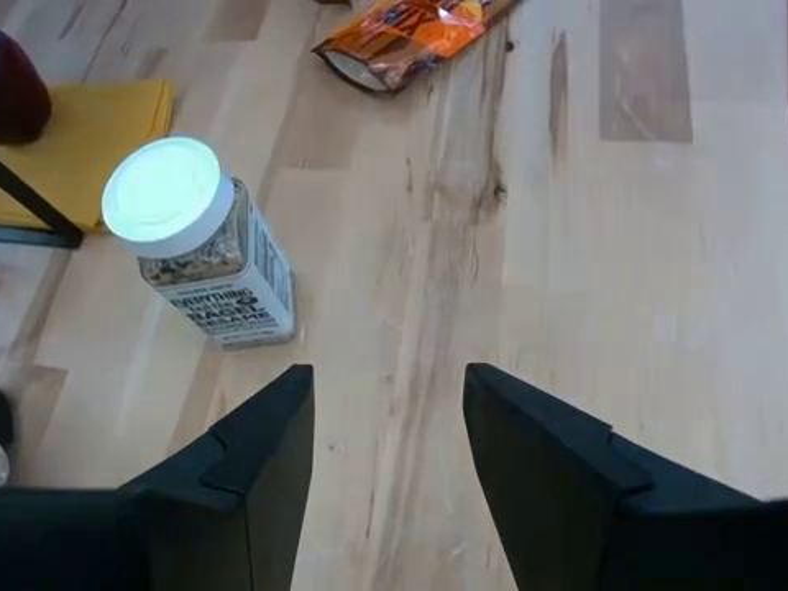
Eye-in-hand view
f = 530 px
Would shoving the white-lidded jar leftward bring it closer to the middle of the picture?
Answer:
No
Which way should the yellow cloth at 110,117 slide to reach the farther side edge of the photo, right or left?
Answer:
Right
